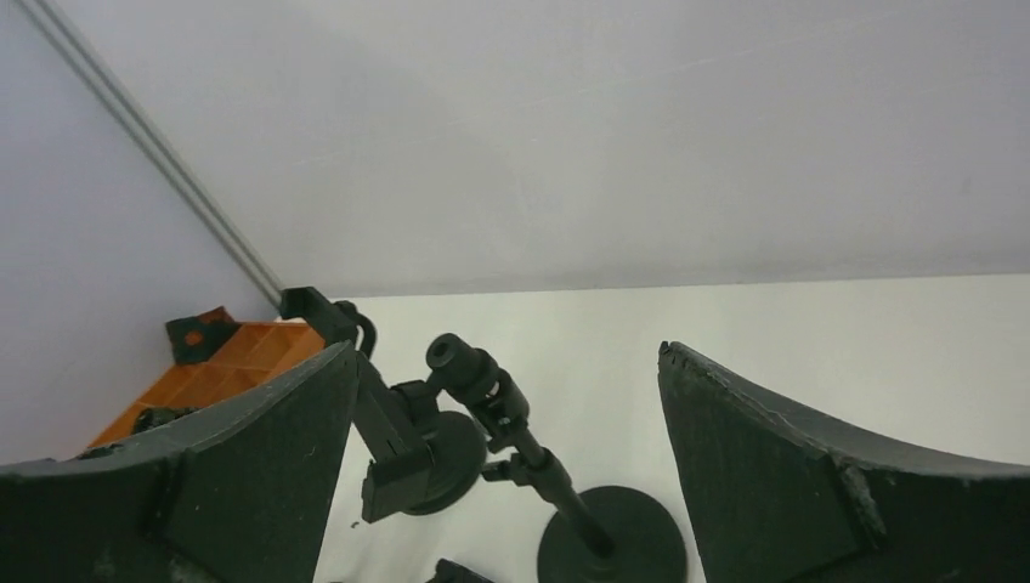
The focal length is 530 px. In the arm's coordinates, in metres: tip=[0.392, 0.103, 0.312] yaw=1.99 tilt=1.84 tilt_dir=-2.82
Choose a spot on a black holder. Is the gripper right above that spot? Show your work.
Black holder: pixel (612, 539)
Spot straight below the gripper: below the image
Gap right in the image ≈ -0.025 m
Gap up in the image ≈ 0.101 m
Image right, in the arm's axes = (cos(yaw), sin(yaw)) = (cos(1.99), sin(1.99)) = (-0.407, 0.913)
Image up, in the arm's axes = (-sin(yaw), cos(yaw)) = (-0.913, -0.407)
Move = gap right × image right + gap up × image up = -0.025 × (-0.407, 0.913) + 0.101 × (-0.913, -0.407) = (-0.082, -0.064) m
Goal = tip + move = (0.392, 0.103) + (-0.082, -0.064) = (0.310, 0.039) m
Length of the move = √((-0.082)² + (-0.064)²) = 0.104 m
Lined up (within 0.02 m)? 0.104 ≥ 0.02, so no
